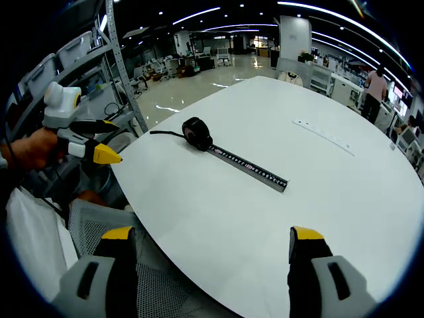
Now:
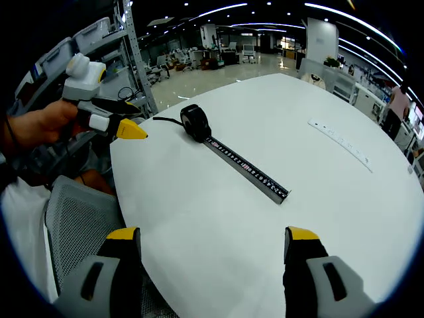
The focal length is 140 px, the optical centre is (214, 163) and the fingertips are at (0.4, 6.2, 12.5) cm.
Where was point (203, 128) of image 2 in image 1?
[206, 138]
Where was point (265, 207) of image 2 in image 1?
[269, 197]
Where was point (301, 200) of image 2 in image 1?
[299, 187]
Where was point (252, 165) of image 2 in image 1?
[254, 165]
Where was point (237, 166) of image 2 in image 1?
[242, 167]
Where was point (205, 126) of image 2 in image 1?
[208, 136]
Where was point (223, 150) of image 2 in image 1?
[227, 155]
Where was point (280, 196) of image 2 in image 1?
[282, 185]
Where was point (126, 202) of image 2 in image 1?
[141, 214]
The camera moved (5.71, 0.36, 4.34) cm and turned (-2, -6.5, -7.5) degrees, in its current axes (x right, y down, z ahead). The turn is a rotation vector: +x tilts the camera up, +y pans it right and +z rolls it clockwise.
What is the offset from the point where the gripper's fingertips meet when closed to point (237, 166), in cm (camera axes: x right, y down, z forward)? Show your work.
Match in image 1: (242, 167)
Lens distortion: small
Corrected for the turn = (242, 167) rotated by (2, 6.5, 7.5) degrees = (258, 167)
Disparity in x = 258 − 237 = 21 px
Pixels from centre = 258 − 214 = 44 px
Depth = (focal length × move right − pixels from centre × move ahead) / disparity = (140 × 5.71 − 44 × 4.34) / 21 = (799.4 − 190.96) / 21 = 608.44 / 21 = 29.0 cm
Right of the camera = (x − centre x) × depth / focal length = (237 − 214) × 29.0 / 140 = 4.8 cm
Down from the camera = (y − centre y) × depth / focal length = (166 − 163) × 29.0 / 140 = 0.6 cm
Offset = (right, down, depth) − fingertips = (4.8, 0.6, 29.0) − (0.4, 6.2, 12.5) = (4.4, -5.6, 16.5) cm
Would the fingertips close on that exact spot? no
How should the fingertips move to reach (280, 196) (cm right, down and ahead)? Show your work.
Match in image 1: (282, 185)
Lens distortion: small
Corrected for the turn = (282, 185) rotated by (2, 6.5, 7.5) degrees = (299, 192)
Disparity in x = 299 − 280 = 19 px
Pixels from centre = 299 − 214 = 85 px
Depth = (focal length × move right − pixels from centre × move ahead) / disparity = (140 × 5.71 − 85 × 4.34) / 19 = (799.4 − 368.9) / 19 = 430.5 / 19 = 22.7 cm
Right of the camera ≈ 11.9 cm
Down from the camera ≈ 5.9 cm
Offset = (right, down, depth) − fingertips = (11.9, 5.9, 22.7) − (0.4, 6.2, 12.5) = (11.5, -0.3, 10.2) cm
Would the fingertips close on that exact spot? no
